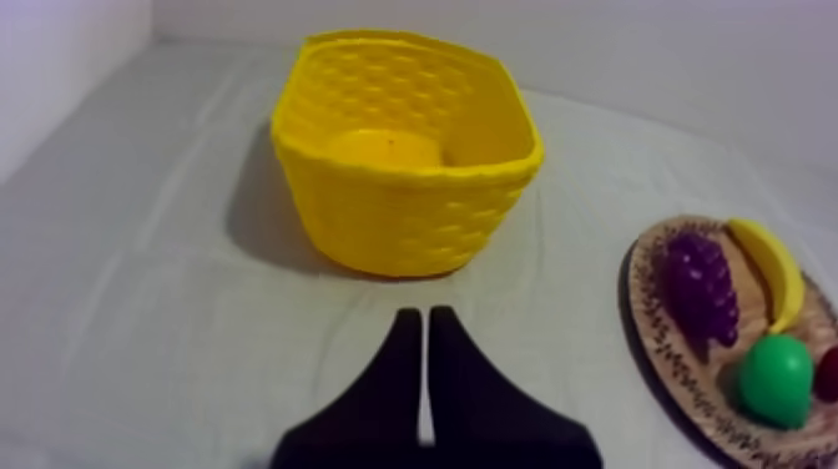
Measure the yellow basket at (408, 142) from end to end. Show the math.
True span ≈ 18.3 cm
Opposite edges: (275, 109), (516, 198)
Apparent span = √((516 - 275)² + (198 - 109)²) = 257 px
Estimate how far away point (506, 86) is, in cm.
41.7
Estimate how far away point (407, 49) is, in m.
0.453
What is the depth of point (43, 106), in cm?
43.3
